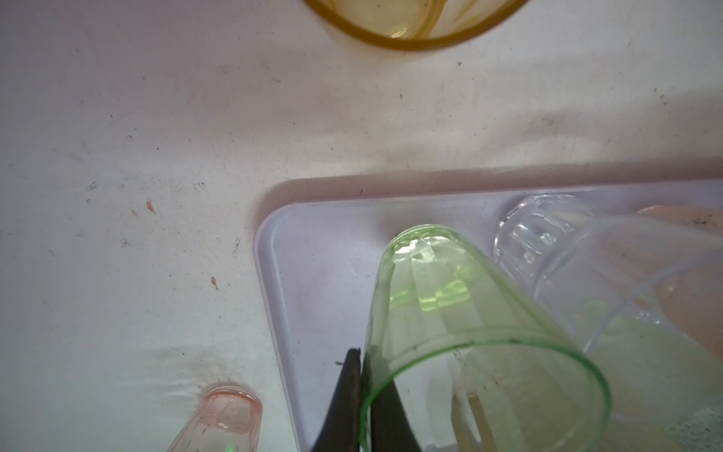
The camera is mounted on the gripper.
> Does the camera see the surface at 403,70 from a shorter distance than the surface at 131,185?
Yes
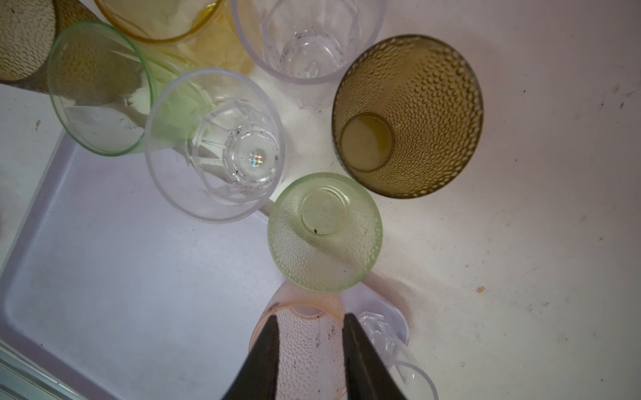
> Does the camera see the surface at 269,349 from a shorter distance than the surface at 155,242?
Yes
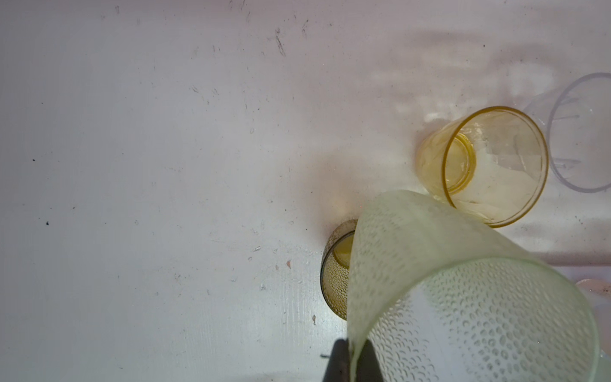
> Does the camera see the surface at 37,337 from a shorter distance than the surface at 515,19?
No
